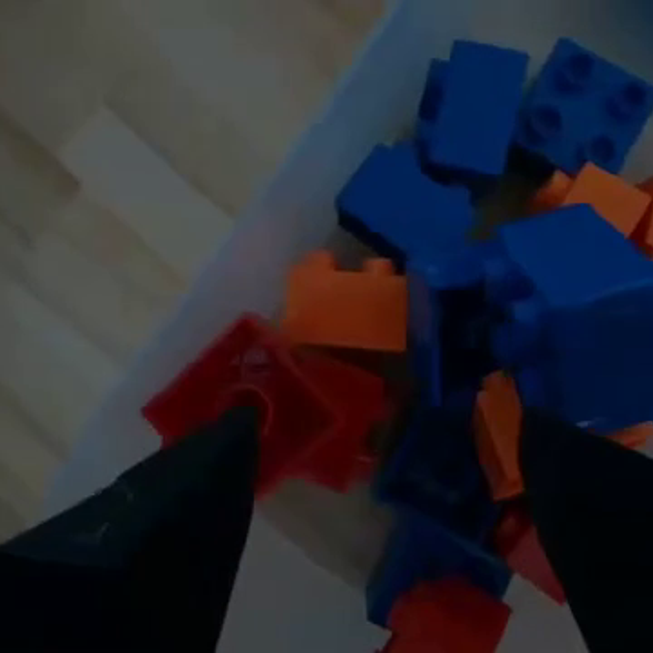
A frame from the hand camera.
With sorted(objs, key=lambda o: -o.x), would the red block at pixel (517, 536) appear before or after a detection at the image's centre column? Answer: Before.
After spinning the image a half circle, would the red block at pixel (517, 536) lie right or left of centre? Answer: Left.
